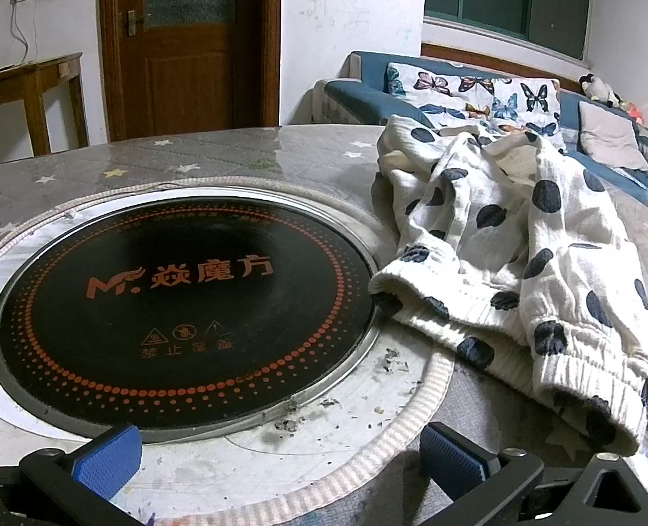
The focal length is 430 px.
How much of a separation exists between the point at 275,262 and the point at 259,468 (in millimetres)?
146

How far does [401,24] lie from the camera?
81.64 inches

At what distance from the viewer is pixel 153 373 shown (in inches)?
6.96

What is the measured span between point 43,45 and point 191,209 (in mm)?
2056

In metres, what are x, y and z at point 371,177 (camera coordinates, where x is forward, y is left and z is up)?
(0.399, -0.044, 0.080)

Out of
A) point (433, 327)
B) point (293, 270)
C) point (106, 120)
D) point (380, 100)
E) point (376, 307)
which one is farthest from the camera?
point (106, 120)

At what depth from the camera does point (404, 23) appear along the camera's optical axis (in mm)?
2075

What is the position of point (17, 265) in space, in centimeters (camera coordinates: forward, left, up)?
(24.7, 21.2, 0.6)

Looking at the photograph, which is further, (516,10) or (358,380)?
(516,10)

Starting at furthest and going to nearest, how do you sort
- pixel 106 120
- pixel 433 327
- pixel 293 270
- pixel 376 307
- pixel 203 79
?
pixel 203 79, pixel 106 120, pixel 293 270, pixel 376 307, pixel 433 327

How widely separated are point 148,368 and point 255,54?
230.3 centimetres

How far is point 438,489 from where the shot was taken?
5.26 inches

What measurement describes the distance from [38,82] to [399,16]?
1.78m

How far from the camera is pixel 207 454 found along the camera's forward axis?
0.14 metres

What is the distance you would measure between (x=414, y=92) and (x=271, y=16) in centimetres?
78.9

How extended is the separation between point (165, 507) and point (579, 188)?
0.28 metres

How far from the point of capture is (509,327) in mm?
189

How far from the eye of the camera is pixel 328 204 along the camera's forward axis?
34.6 cm

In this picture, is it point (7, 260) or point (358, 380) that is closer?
point (358, 380)

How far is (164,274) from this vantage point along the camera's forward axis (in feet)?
0.81

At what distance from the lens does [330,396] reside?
0.564 ft

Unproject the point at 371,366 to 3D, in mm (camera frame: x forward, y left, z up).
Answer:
(188, -22, -45)

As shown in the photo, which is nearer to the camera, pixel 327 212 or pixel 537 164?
pixel 537 164
